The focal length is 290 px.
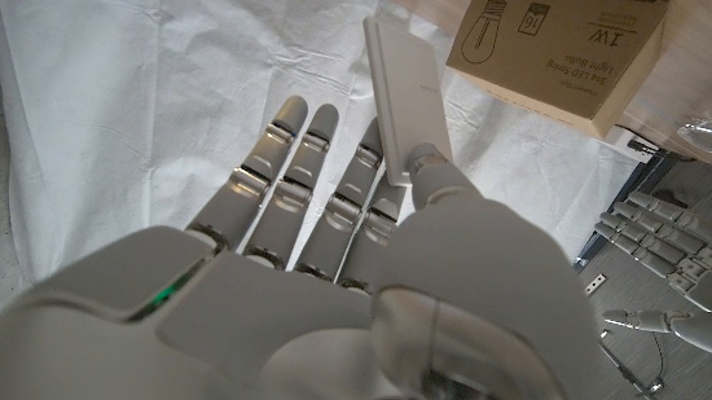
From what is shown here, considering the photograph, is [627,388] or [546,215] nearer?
[546,215]

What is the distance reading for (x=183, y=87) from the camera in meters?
0.597

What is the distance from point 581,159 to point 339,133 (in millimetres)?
708

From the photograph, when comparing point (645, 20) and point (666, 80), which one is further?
point (666, 80)

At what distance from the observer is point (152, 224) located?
70.7 cm

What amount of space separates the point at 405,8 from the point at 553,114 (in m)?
0.434

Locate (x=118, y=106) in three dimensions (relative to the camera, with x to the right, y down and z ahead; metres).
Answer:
(-0.495, -0.179, 0.587)

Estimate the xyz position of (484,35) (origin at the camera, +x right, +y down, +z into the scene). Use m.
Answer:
(0.129, -0.153, 0.293)

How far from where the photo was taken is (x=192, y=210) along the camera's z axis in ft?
2.335

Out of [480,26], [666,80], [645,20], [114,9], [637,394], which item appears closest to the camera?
[645,20]

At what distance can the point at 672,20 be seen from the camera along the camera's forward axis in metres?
0.238

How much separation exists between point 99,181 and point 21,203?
152 millimetres

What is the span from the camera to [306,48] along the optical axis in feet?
1.954

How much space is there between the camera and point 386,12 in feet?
1.992

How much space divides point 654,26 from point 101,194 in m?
0.931

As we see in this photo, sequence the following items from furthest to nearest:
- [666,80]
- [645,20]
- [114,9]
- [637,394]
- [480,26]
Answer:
[637,394] → [114,9] → [666,80] → [480,26] → [645,20]

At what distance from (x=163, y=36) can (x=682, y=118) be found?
0.911 meters

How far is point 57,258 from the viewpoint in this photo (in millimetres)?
706

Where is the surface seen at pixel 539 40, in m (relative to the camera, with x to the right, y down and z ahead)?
(0.164, -0.132, 0.264)

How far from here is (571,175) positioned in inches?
33.95

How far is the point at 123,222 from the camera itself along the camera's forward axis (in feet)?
2.271

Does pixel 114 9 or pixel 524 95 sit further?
pixel 114 9

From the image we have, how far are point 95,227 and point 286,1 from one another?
0.667 m
